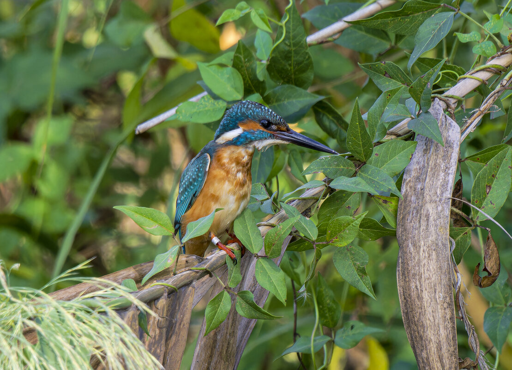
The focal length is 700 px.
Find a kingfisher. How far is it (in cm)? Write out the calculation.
Location: (229, 171)
Edges: (184, 251), (271, 109)
Size in pixels = √((271 - 184)² + (251 - 109)²) = 167 px
Physical size ≈ 9.6 cm
Depth = focal length × physical size / size in pixels = 700 × 9.6 / 167 = 40.2 cm
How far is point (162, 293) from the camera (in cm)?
27.5
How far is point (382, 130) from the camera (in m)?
0.305
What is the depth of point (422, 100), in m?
0.295
